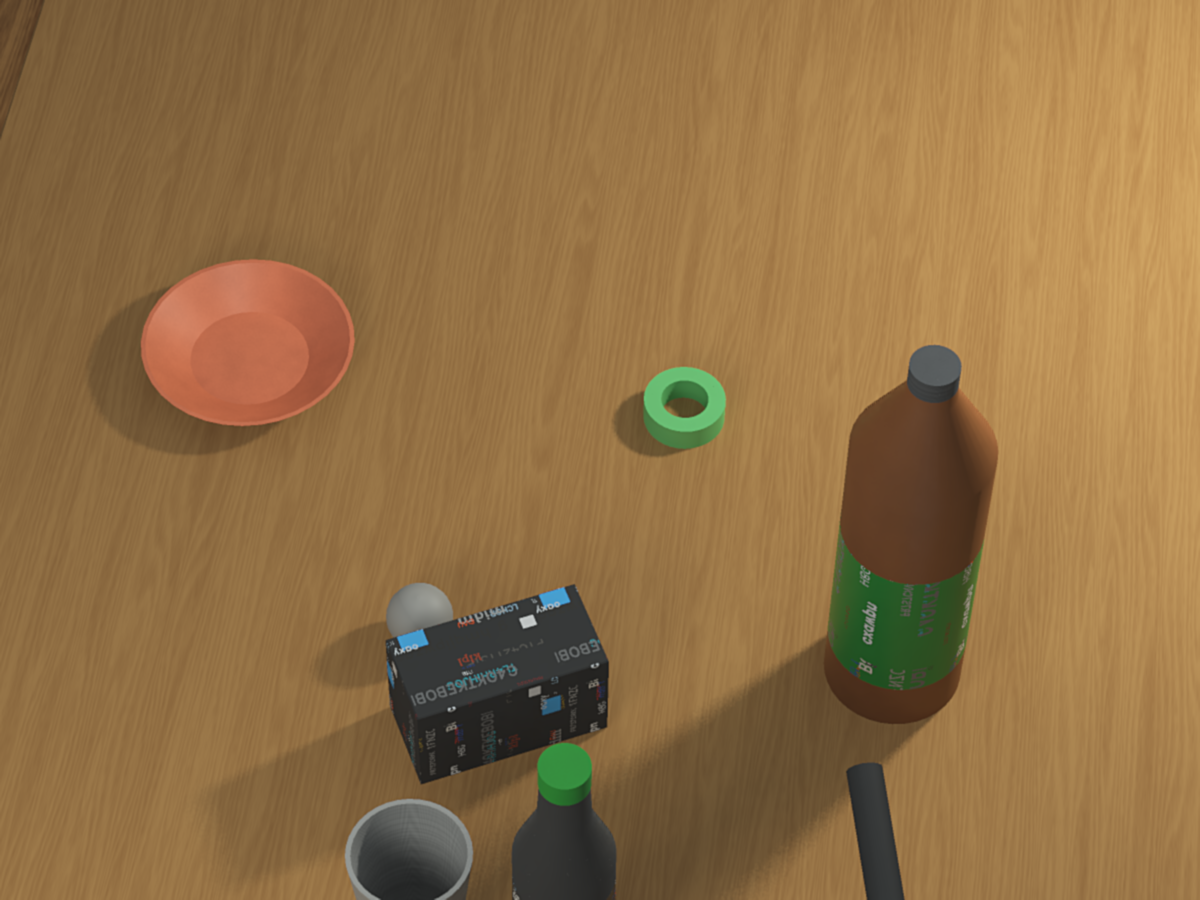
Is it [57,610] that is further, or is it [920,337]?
[920,337]

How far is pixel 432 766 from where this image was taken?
7.080 feet

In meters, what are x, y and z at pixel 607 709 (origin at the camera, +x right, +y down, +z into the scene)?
(0.005, 0.163, 2.180)

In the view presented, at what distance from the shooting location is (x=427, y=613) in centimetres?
220.1

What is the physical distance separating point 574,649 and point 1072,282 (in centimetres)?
50.6

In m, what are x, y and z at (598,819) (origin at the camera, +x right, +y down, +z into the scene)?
(-0.001, 0.209, 1.965)

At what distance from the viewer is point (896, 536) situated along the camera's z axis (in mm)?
2043

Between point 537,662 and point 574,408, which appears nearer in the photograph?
point 537,662

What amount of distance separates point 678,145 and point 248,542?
1.490 feet

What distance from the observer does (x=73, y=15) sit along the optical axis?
2.565 m

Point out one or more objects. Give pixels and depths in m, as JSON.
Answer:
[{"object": "box", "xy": [498, 683], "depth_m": 2.126}, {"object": "bottle", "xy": [564, 835], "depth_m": 1.939}]

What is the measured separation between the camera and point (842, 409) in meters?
2.353

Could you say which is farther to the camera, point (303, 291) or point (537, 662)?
point (303, 291)

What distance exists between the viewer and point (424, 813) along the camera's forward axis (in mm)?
2042

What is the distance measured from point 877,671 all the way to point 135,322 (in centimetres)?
58.9

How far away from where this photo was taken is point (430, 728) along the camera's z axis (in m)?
2.123

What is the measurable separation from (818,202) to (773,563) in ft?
1.035

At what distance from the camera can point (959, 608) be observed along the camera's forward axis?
6.956 ft
